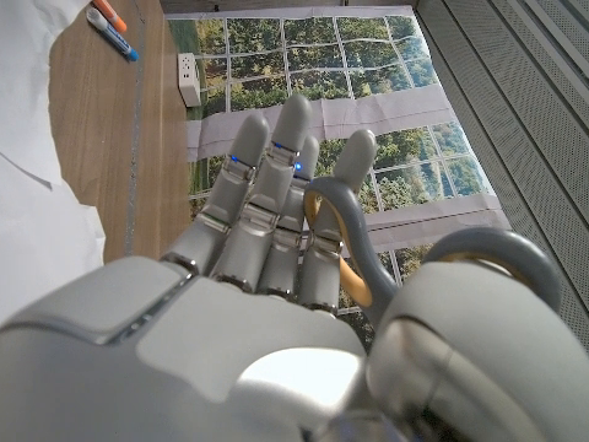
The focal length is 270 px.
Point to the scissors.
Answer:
[340,246]

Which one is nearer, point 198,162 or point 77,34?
point 77,34

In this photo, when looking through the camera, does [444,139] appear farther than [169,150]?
Yes

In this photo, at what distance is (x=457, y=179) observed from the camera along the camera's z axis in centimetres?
70.3

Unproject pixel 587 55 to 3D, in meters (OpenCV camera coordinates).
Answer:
(1.193, -0.621, 1.041)

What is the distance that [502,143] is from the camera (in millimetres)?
1453

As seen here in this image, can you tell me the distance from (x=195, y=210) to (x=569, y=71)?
1595 millimetres

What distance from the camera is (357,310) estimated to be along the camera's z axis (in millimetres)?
616

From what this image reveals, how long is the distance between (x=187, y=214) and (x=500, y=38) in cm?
177.9

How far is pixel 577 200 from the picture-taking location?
43.83 inches

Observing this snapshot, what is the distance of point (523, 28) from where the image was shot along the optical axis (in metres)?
1.29

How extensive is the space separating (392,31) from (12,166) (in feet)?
3.78

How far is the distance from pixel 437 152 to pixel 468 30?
4.608 ft

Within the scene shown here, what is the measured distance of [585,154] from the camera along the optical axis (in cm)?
106.9

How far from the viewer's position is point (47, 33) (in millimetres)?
326

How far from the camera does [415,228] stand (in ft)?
2.20

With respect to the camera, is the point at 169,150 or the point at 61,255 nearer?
the point at 61,255

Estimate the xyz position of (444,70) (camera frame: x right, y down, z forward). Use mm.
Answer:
(1043, -959, 1841)
